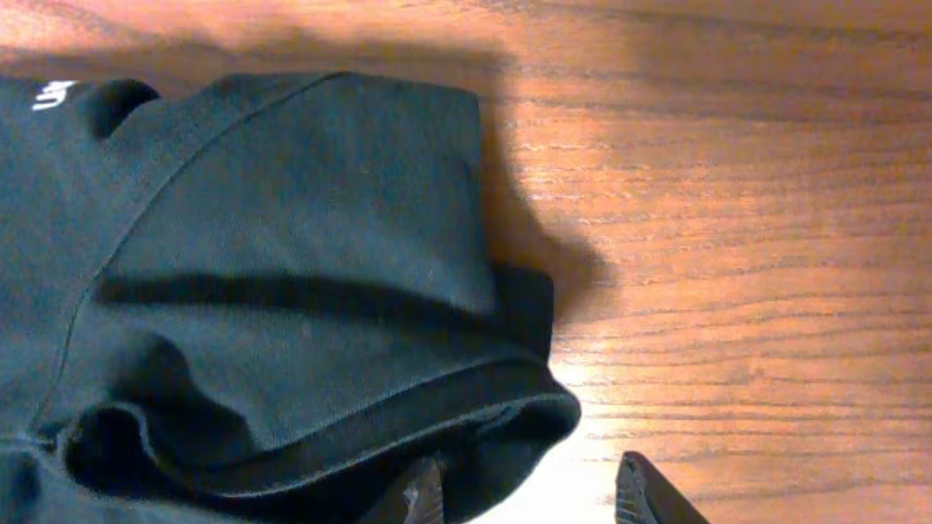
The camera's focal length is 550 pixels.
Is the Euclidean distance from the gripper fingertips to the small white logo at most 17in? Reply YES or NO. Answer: YES
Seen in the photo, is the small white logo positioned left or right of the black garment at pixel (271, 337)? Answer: left
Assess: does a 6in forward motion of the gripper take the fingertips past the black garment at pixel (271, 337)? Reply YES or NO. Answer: YES
